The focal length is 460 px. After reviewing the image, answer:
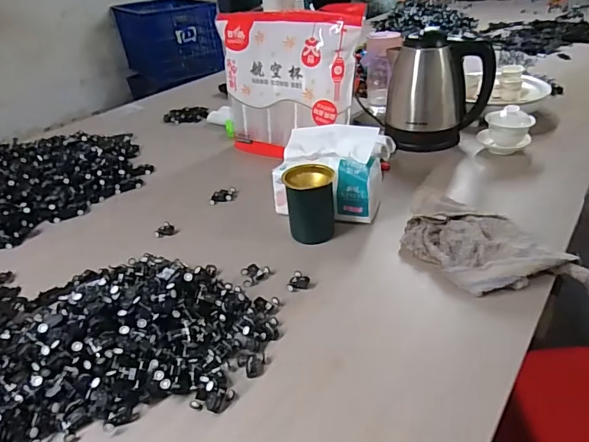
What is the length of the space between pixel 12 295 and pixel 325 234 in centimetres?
44.3

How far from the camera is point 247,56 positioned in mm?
893

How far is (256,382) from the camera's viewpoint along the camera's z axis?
0.484 metres

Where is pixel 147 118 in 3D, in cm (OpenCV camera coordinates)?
(-39.0, -27.2, 123.2)

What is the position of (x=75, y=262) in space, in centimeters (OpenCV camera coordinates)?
(-32.6, 6.2, 69.9)

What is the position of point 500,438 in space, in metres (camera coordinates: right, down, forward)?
(0.327, 0.346, 0.708)

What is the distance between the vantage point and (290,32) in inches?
32.31

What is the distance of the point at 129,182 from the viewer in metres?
0.897

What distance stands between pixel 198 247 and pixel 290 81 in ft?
1.198

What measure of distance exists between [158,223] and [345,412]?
1.520 ft

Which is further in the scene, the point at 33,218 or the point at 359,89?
the point at 359,89

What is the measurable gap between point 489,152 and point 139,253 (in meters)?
0.680

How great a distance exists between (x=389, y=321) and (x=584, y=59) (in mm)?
1336

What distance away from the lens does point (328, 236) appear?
0.696 metres

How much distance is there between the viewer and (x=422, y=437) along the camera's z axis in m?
0.411

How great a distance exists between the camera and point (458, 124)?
3.018 feet

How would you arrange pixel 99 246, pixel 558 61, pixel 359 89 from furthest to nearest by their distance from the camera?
1. pixel 558 61
2. pixel 359 89
3. pixel 99 246

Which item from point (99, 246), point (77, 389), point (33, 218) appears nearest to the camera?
point (77, 389)

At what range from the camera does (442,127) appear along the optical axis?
3.026 feet

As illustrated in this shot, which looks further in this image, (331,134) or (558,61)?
(558,61)

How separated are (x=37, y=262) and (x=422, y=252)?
1.887 ft

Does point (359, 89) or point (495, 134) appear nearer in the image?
point (495, 134)

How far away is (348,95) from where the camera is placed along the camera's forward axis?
84.1 centimetres
